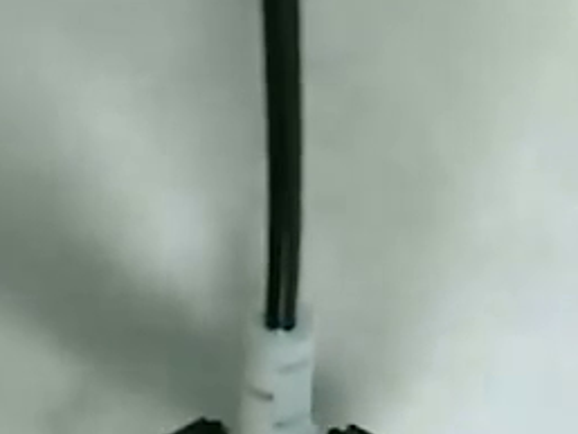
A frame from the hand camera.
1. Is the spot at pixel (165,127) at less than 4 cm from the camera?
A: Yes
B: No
B: No
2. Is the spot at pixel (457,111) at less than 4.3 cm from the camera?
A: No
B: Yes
A: No
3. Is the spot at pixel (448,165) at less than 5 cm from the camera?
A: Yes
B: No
B: No
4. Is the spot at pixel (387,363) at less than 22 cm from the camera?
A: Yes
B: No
A: Yes
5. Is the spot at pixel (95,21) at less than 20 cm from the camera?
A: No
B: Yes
B: Yes
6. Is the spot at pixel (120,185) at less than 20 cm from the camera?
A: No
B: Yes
B: Yes
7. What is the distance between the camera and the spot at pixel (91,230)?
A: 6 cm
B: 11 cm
B: 11 cm
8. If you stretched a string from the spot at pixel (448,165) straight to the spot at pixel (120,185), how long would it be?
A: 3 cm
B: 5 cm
A: 3 cm
